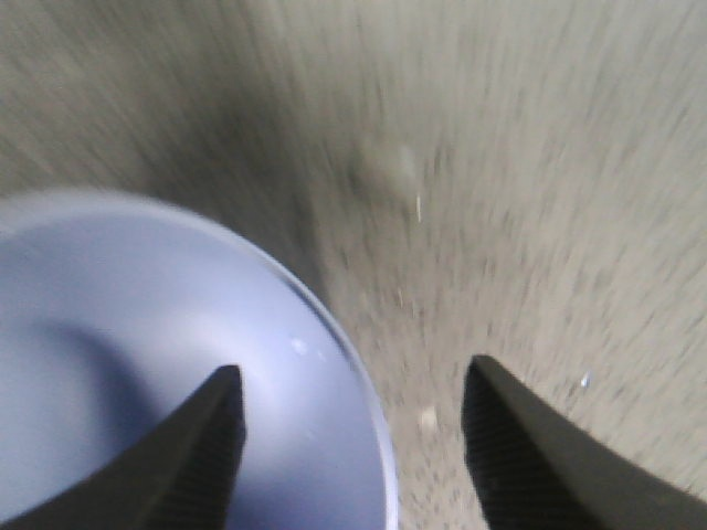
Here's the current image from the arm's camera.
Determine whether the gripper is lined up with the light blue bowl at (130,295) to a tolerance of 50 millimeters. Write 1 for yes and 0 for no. 0
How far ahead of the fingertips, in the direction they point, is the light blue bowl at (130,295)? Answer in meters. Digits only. 0.048
